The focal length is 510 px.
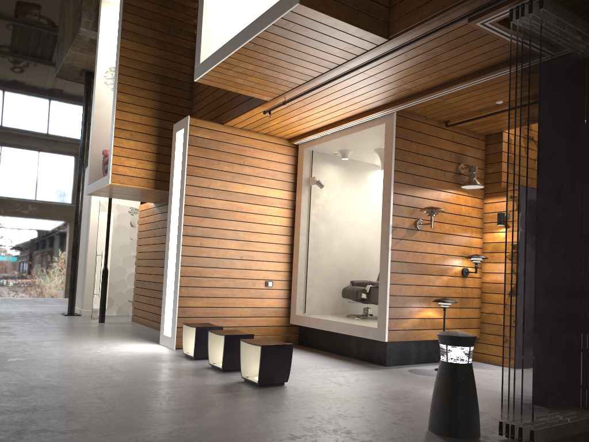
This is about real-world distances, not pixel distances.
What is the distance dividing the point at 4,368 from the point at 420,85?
16.4ft

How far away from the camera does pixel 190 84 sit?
8040mm

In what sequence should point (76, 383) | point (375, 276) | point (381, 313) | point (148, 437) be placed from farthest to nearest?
1. point (375, 276)
2. point (381, 313)
3. point (76, 383)
4. point (148, 437)

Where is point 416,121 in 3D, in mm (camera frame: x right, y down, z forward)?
(1495, -1525, 6230)

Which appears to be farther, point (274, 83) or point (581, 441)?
point (274, 83)

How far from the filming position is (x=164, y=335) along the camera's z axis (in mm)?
6906

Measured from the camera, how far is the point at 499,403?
447cm

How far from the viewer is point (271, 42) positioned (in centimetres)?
448

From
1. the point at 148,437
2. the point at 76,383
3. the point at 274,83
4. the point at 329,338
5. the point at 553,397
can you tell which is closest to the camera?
the point at 148,437

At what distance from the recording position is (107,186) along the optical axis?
300 inches

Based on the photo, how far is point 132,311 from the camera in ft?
35.9

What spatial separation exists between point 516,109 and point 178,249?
4.55 metres

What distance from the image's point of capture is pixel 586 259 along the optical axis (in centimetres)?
367

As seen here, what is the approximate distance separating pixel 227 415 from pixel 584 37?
3.78m

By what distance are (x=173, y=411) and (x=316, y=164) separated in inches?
189

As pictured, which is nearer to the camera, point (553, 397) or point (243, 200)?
point (553, 397)

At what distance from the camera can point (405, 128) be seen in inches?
242

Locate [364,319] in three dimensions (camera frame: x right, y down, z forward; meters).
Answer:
(0.99, 1.03, 7.14)

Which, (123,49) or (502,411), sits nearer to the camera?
(502,411)

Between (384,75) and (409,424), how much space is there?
10.8 feet

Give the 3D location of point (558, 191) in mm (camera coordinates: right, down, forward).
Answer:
(1800, -372, 3478)

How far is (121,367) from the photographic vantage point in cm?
526

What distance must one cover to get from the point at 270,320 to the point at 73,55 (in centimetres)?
666
